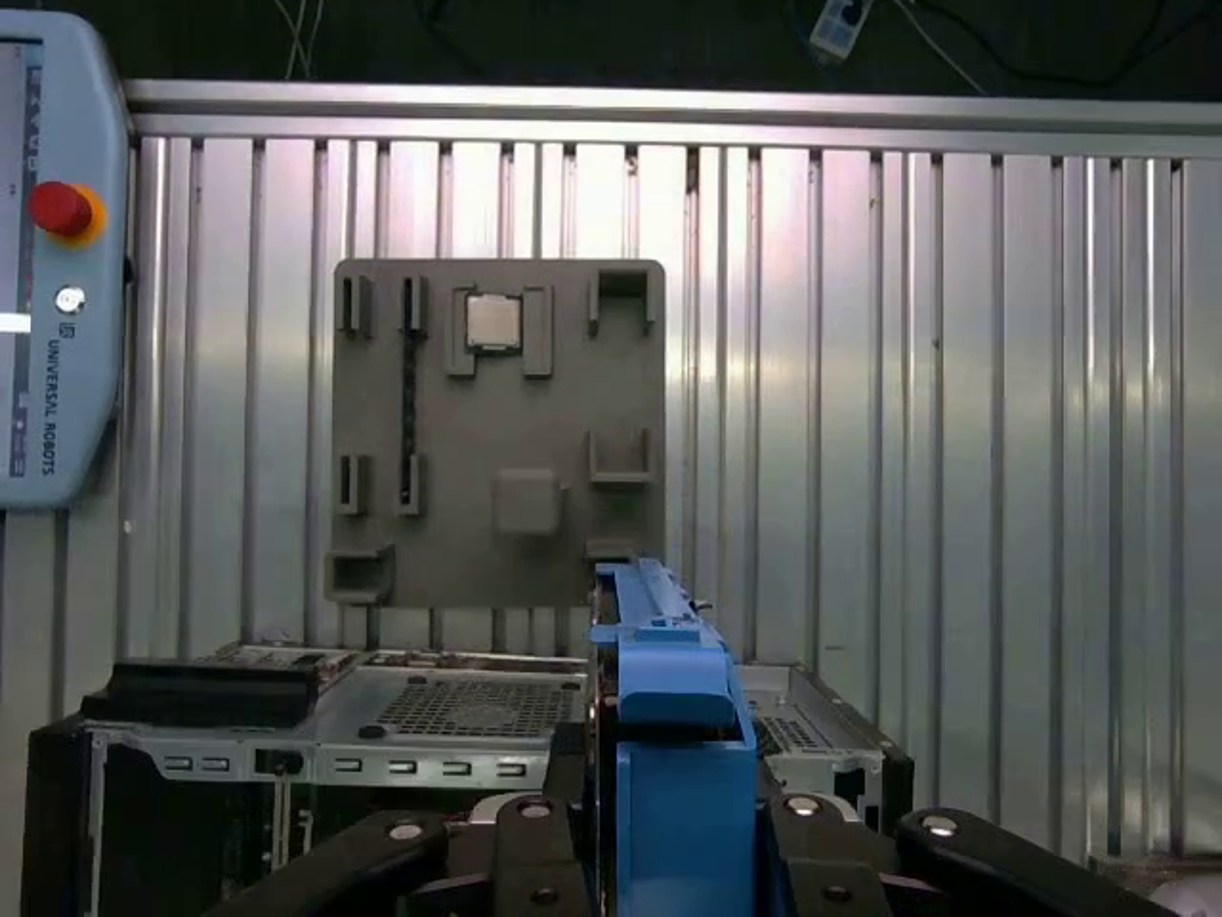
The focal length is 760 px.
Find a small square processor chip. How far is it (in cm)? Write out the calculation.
Position in the image: (487, 323)
Endpoints: (493, 295), (493, 350)
Apparent size = 350 - 295 = 55 px
True size ≈ 3.4 cm
Depth = focal length * true size / apparent size = 760 * 3.4 / 55 = 47.0 cm
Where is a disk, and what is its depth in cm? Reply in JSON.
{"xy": [661, 746], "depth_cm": 12.0}
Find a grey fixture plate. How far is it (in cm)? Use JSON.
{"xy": [501, 432], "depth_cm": 47.4}
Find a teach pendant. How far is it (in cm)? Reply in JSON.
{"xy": [58, 266], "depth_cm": 44.7}
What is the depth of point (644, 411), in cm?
47.8
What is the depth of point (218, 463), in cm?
48.1
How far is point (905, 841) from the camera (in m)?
0.109
